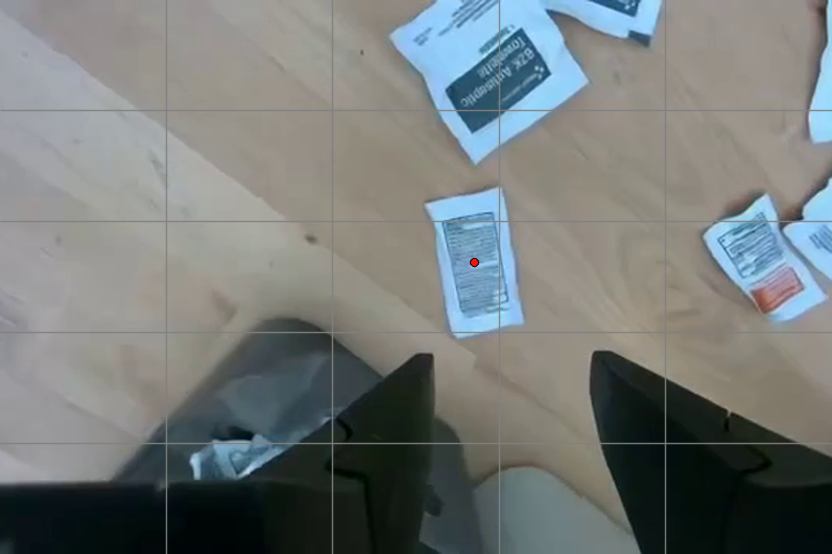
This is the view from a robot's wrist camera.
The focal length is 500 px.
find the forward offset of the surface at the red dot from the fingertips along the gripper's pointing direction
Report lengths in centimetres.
10.4
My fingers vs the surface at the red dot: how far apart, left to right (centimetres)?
left: 0.6
